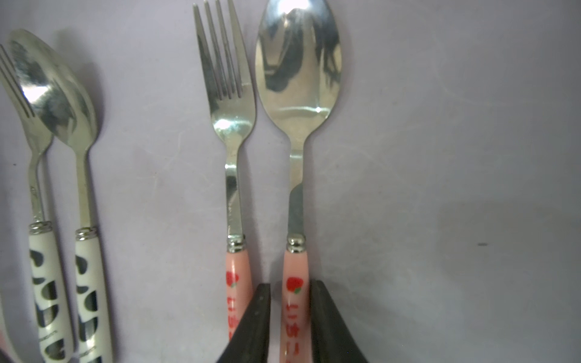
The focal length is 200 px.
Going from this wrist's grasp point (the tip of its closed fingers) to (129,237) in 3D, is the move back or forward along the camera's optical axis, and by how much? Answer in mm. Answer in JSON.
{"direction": "forward", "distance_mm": 22}

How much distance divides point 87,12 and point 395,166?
17.3cm

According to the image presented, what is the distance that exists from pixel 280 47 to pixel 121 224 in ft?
0.409

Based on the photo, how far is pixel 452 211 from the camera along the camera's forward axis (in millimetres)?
81

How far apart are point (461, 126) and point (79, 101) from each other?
0.175 m

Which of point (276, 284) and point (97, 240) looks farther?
point (97, 240)

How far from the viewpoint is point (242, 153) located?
0.097 m

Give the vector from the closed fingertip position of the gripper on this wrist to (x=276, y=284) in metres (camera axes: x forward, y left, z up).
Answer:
(0.004, 0.006, 0.002)

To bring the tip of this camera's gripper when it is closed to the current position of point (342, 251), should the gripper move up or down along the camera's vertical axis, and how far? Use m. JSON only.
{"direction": "up", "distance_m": 0.020}

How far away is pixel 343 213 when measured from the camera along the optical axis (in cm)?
9.0

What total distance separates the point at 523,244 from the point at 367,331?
6.9 cm

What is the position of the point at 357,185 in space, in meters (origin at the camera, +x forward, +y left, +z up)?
(0.088, -0.030, -0.003)

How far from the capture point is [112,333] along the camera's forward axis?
0.126 m

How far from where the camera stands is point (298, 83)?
0.087 metres

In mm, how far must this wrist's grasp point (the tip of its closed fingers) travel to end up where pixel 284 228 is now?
28

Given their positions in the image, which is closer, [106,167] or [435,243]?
[435,243]

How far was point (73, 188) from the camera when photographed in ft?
0.402

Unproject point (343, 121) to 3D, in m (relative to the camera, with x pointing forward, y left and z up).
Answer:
(0.087, -0.024, 0.022)

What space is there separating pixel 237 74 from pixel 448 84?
87mm

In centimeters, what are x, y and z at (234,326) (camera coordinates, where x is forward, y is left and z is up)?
(9.3, 2.5, -6.4)

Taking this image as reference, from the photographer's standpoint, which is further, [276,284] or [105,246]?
[105,246]

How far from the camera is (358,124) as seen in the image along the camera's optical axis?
8.5cm

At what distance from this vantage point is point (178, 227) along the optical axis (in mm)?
109

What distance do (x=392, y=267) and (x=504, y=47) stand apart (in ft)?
0.288

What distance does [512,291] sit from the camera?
79 mm
